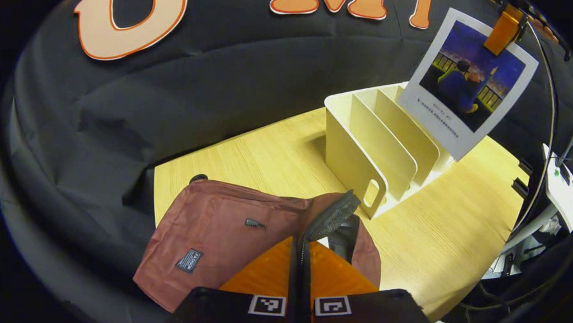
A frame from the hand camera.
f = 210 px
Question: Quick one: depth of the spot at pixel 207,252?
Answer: 285 millimeters

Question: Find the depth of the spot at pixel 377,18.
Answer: 424 millimeters

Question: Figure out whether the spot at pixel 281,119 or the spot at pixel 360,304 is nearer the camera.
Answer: the spot at pixel 360,304

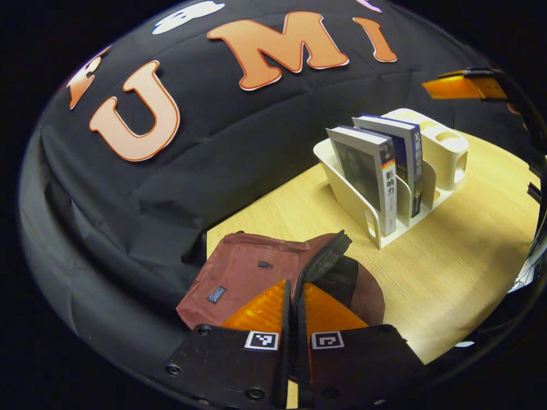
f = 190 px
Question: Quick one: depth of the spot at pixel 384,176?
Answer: 244 millimeters

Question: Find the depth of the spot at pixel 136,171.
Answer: 452 millimeters

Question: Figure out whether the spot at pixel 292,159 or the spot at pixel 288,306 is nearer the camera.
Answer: the spot at pixel 288,306

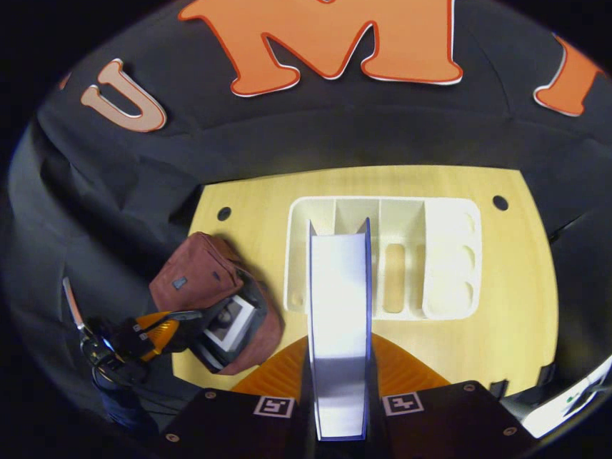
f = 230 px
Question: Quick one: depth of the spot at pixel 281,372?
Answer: 94 millimeters

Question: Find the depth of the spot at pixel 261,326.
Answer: 482 millimeters

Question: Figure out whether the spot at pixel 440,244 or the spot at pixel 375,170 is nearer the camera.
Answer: the spot at pixel 440,244

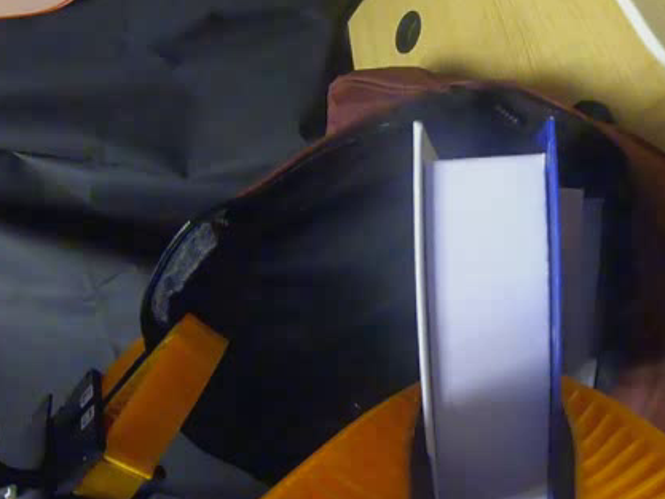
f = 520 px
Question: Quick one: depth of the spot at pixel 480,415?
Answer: 125 millimeters

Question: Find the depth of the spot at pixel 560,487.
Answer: 89 millimeters

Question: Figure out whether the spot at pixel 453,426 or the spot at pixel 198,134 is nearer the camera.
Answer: the spot at pixel 453,426

